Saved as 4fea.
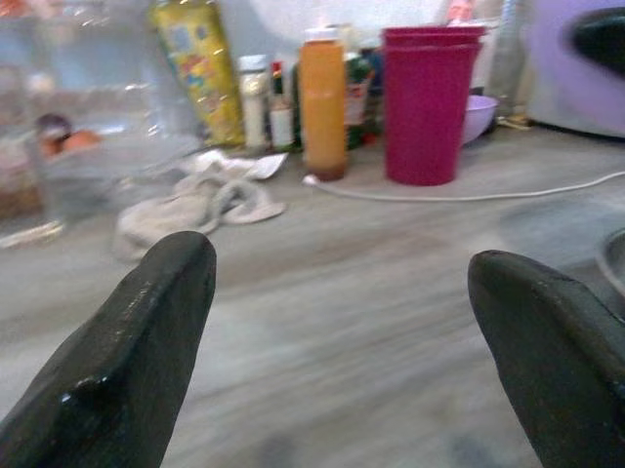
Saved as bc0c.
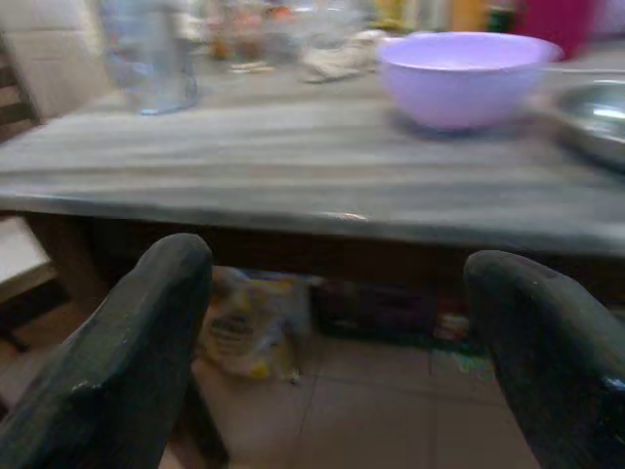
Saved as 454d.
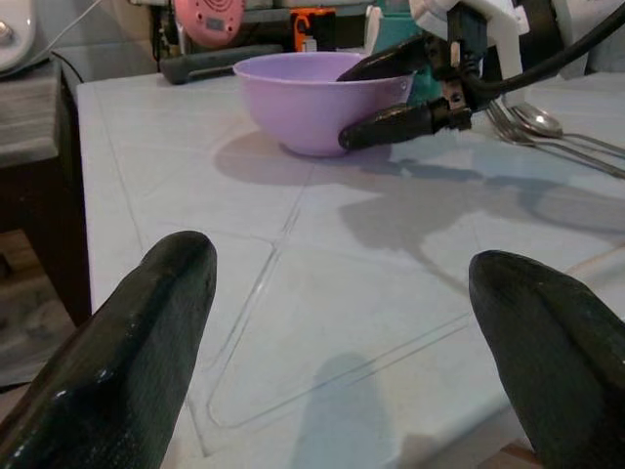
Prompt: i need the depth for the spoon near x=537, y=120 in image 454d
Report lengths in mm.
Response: approx. 359 mm

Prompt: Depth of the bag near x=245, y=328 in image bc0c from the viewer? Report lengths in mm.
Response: approx. 895 mm

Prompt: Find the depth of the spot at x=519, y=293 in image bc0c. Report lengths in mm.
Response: approx. 78 mm

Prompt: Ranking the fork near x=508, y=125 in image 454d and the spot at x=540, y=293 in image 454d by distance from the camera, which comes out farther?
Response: the fork near x=508, y=125 in image 454d

